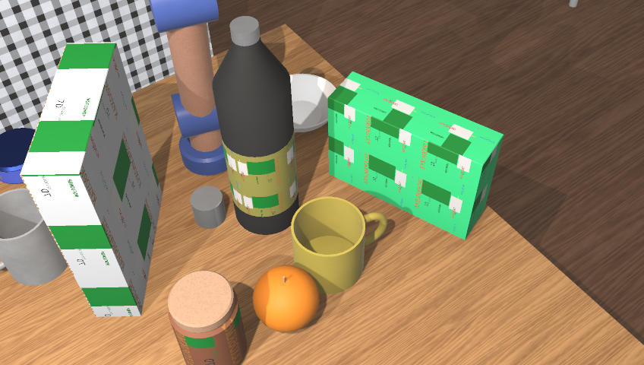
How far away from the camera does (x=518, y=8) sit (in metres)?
2.629

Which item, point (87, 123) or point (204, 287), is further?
point (204, 287)

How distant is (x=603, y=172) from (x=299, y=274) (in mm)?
1566

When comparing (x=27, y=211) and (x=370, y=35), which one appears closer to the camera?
(x=27, y=211)

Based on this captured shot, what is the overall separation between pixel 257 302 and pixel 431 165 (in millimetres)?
268

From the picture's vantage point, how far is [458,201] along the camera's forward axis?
880 mm

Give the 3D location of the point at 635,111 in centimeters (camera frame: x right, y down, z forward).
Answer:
(101.5, -23.0, 227.1)

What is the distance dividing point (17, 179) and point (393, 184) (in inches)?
20.80

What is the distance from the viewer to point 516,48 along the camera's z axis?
8.148 ft

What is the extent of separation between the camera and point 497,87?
235.6cm

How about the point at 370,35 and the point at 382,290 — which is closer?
the point at 382,290

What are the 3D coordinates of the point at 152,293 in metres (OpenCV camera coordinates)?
(-0.214, 0.139, 0.882)

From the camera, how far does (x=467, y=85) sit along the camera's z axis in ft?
7.755

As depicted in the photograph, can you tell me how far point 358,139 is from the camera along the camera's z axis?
911mm

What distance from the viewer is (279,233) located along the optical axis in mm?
938

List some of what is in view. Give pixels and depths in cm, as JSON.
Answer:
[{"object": "jar", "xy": [206, 319], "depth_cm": 72.0}, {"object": "box", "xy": [96, 179], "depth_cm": 70.5}]

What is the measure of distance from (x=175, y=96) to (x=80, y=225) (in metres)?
0.275

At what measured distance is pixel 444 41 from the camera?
251.4cm
